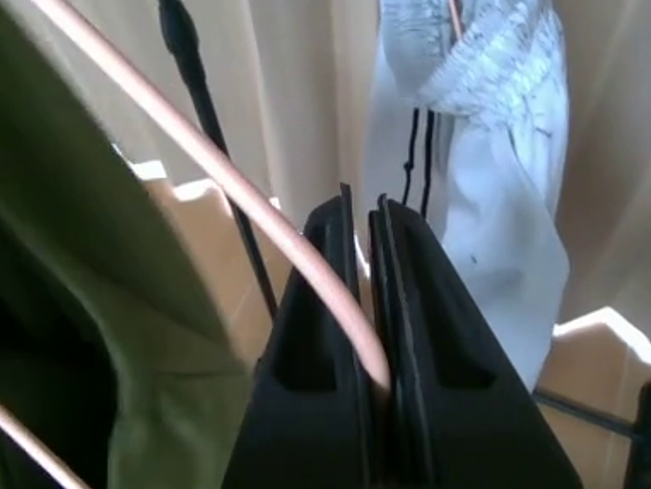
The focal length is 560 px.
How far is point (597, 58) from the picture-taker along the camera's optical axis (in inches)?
25.85

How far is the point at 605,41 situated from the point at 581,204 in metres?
0.302

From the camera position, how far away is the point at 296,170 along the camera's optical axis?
3.713ft

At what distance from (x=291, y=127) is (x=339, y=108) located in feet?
0.438

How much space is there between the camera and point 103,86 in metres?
1.148

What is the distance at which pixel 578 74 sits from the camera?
26.98 inches

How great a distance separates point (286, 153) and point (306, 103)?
16.5 centimetres

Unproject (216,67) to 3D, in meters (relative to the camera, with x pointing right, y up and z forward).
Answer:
(-0.187, 0.303, 0.945)

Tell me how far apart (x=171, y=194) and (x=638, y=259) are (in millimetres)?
1068

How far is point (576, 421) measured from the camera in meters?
1.084

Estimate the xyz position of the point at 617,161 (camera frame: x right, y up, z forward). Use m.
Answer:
(0.412, 0.116, 0.773)

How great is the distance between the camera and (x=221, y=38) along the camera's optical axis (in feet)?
2.894

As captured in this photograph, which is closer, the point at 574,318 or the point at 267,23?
the point at 267,23

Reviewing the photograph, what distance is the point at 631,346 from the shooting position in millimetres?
1117

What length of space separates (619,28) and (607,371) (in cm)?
75.1

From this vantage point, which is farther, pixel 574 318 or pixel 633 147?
pixel 574 318

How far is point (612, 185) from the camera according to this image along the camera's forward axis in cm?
81.3

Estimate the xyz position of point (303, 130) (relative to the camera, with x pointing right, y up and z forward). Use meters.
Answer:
(-0.041, 0.209, 1.020)

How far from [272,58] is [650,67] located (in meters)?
0.537

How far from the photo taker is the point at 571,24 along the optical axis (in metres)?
0.637
